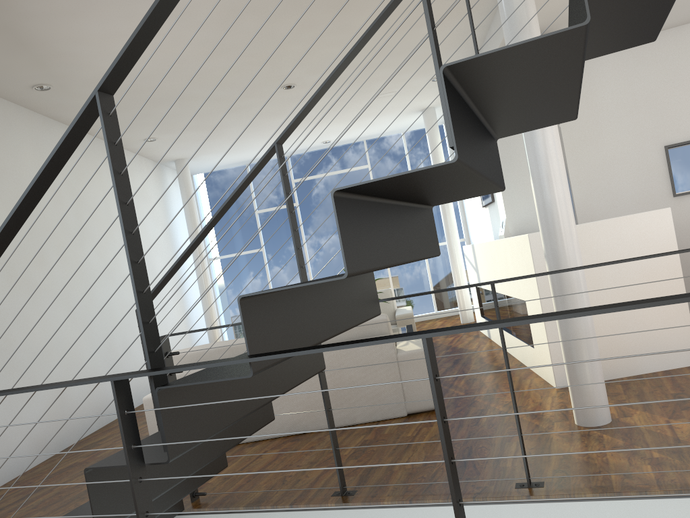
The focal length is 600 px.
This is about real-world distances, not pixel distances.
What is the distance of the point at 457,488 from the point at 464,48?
4.43 m

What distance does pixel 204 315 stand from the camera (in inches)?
269

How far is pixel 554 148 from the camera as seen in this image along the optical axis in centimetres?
249

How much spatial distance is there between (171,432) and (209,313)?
5582mm

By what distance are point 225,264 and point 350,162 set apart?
6.89 ft

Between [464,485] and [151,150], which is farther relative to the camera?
[151,150]

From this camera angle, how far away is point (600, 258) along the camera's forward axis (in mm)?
3173

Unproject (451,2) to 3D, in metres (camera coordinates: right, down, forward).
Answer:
(0.69, -1.76, 3.86)

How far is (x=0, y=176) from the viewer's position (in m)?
3.87

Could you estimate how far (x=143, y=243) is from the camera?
5929 millimetres

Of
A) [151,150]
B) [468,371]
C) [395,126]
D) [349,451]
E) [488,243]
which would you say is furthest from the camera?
[395,126]

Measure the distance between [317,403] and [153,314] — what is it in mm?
2002

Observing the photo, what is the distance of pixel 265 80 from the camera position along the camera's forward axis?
4685 mm

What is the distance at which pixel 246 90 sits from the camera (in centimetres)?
484

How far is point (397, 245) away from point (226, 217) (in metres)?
6.58

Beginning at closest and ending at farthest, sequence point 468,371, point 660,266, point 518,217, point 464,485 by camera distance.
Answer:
point 464,485
point 660,266
point 468,371
point 518,217

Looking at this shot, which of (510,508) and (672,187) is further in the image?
(672,187)

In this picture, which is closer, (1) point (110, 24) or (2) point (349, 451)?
(2) point (349, 451)

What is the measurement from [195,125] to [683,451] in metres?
4.77

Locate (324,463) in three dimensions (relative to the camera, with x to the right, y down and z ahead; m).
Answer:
(-0.09, 0.85, 2.69)

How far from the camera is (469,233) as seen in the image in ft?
24.6

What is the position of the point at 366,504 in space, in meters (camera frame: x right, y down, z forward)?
(0.08, 0.83, 2.16)

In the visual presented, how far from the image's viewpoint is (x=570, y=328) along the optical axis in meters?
2.51
